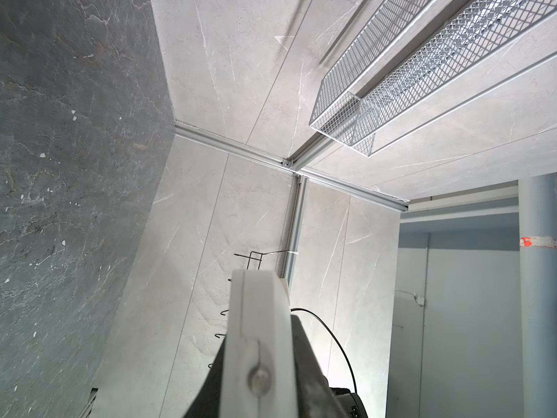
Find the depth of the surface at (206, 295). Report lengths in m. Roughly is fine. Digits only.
0.75
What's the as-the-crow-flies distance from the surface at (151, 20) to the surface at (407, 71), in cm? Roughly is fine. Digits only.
41
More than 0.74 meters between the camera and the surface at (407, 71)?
no
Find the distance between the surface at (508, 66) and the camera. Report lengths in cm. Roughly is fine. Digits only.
36
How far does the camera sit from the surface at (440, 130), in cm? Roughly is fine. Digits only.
53
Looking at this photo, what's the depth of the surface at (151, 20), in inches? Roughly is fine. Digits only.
14
